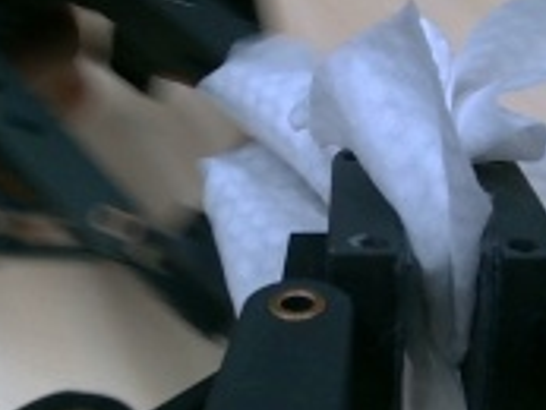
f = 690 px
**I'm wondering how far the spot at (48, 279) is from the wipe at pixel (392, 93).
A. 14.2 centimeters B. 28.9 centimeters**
A. 14.2 centimeters

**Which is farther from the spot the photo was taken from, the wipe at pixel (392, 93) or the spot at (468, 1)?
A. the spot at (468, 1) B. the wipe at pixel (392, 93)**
A. the spot at (468, 1)

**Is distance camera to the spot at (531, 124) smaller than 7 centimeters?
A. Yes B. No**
B. No

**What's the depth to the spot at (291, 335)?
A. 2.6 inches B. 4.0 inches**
A. 2.6 inches

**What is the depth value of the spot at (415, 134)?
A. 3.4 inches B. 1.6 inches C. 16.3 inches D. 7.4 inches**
A. 3.4 inches

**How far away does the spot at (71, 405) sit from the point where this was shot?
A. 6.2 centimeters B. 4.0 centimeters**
A. 6.2 centimeters

